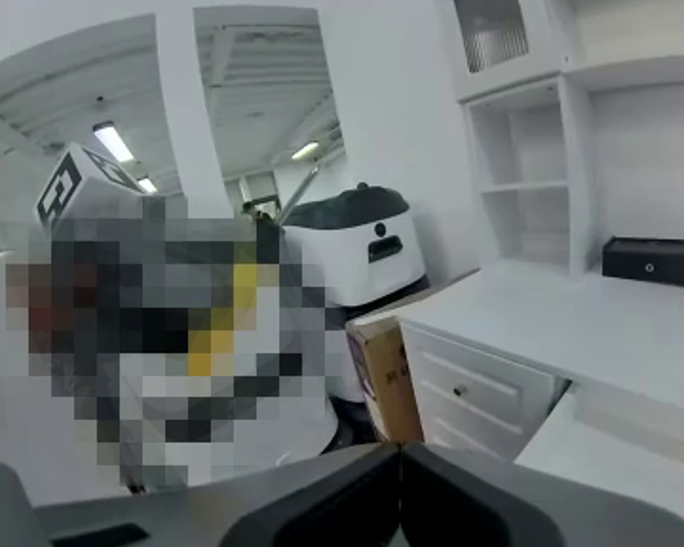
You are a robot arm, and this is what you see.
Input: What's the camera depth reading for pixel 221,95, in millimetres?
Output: Roughly 2582 mm
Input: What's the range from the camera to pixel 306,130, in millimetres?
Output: Roughly 3939 mm
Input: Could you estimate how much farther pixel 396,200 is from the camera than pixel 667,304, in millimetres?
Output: Roughly 756 mm
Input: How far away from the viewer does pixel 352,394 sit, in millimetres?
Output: Roughly 1100 mm
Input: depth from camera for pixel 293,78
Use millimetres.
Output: Roughly 2632 mm
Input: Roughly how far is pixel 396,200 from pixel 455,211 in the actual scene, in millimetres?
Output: Roughly 254 mm
